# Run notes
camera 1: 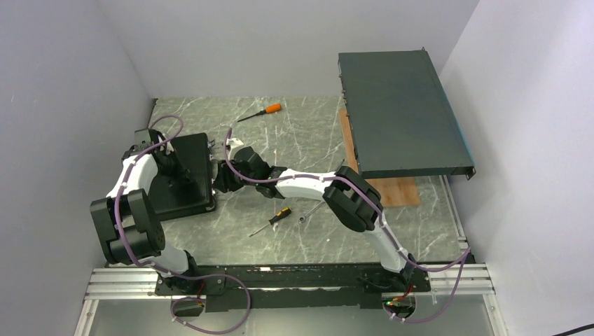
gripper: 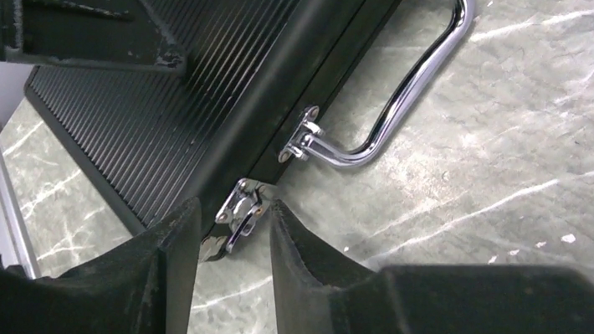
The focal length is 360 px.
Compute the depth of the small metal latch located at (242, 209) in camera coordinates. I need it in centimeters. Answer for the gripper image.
19.6

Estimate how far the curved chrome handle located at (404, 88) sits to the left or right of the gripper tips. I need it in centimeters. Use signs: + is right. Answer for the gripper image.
8.7

